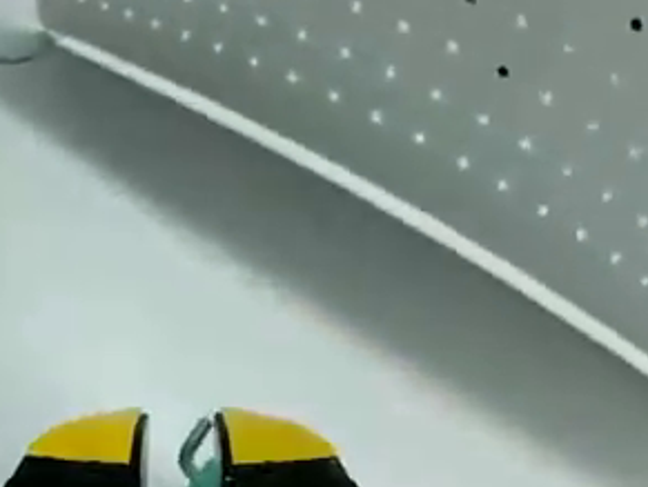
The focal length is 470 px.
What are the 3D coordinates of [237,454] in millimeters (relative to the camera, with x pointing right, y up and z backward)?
(-15, -42, -86)

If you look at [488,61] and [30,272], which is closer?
[30,272]

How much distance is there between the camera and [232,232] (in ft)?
0.74

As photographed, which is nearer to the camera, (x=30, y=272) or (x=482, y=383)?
(x=30, y=272)

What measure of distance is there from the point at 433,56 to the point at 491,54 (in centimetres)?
2.9

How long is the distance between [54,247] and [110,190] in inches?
1.87

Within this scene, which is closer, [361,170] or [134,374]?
[134,374]

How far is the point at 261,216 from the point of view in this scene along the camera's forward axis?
241 millimetres

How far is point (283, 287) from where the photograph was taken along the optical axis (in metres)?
0.21

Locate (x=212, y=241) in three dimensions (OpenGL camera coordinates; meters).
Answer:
(-0.053, 0.001, -0.220)

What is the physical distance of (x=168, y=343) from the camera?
17.6 centimetres

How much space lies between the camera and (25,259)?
17.7cm

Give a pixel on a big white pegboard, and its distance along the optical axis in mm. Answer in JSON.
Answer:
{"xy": [484, 21], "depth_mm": 189}

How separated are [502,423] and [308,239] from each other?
0.436ft

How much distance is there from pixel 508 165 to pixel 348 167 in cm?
9.2

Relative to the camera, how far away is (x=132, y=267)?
7.65 inches

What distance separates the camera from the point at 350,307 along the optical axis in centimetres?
21.6

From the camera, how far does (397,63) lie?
0.22m
